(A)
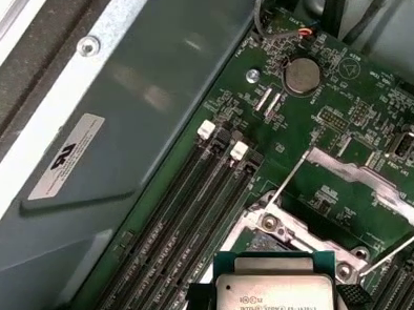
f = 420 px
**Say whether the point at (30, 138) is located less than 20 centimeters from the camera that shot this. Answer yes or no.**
yes

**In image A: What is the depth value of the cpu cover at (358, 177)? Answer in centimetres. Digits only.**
22.3

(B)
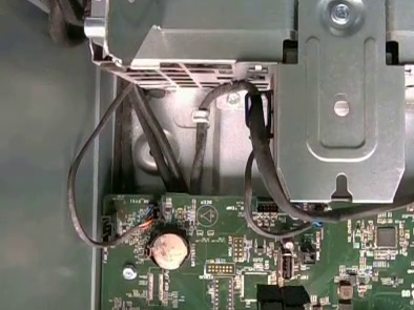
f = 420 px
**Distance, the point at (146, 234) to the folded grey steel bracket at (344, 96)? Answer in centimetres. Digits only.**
14.4

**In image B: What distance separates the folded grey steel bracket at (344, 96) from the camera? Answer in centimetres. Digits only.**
15.1

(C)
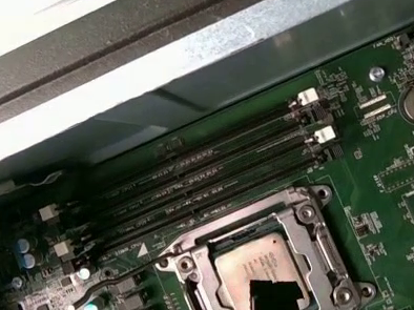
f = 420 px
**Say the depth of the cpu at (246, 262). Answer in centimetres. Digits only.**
21.9

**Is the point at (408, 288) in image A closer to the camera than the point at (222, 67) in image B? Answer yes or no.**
no

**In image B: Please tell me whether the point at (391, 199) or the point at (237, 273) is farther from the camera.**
point at (237, 273)

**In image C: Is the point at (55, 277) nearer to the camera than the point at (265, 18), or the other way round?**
point at (265, 18)

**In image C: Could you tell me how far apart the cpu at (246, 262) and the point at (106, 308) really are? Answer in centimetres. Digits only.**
8.4

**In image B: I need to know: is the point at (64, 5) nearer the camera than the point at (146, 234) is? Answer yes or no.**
yes

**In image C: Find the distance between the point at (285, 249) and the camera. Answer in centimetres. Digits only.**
21.4

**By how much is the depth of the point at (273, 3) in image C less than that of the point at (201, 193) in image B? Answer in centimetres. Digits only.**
18.0

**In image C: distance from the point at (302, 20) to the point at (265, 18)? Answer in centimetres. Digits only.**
0.7

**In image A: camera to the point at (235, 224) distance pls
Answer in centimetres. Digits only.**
23.1

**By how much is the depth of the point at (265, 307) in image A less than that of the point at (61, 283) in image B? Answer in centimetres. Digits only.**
6.4

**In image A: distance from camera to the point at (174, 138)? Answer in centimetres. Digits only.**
23.3

